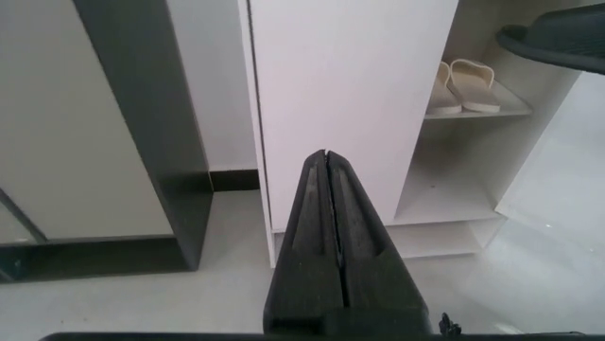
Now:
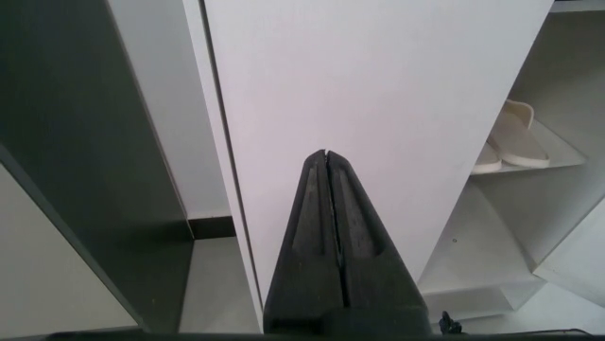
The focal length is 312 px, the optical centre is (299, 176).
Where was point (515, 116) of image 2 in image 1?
[480, 78]
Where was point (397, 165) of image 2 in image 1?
[373, 91]
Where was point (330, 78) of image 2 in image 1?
[325, 19]
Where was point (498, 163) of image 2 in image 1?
[458, 107]
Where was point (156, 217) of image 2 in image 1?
[188, 157]
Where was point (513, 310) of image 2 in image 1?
[482, 249]
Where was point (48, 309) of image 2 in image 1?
[111, 210]
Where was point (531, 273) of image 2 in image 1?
[493, 210]
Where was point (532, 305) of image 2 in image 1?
[499, 246]
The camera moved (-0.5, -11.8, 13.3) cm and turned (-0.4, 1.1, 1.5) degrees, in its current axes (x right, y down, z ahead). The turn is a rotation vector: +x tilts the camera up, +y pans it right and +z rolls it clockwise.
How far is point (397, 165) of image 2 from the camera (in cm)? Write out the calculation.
Same point in image 1: (373, 91)
Lens distortion: small
With the camera's turn undone = (373, 91) rotated by (0.4, -1.1, -1.5) degrees = (365, 87)
Parallax in y = 87 - 165 = -78 px
Pixels from centre = 87 - 176 = -89 px
Depth = (focal length × move down - pixels from centre × move ahead) / parallax = (312 × (-11.8) - (-89) × 13.3) / (-78) = (-3681.6 - (-1183.7)) / (-78) = -2497.9 / (-78) = 32.0 cm
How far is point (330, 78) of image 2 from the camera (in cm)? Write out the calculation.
Same point in image 1: (325, 19)
Lens distortion: small
With the camera's turn undone = (325, 19) rotated by (0.4, -1.1, -1.5) degrees = (315, 16)
Parallax in y = 16 - 78 = -62 px
Pixels from centre = 16 - 176 = -160 px
Depth = (focal length × move down - pixels from centre × move ahead) / parallax = (312 × (-11.8) - (-160) × 13.3) / (-62) = (-3681.6 - (-2128)) / (-62) = -1553.6 / (-62) = 25.1 cm
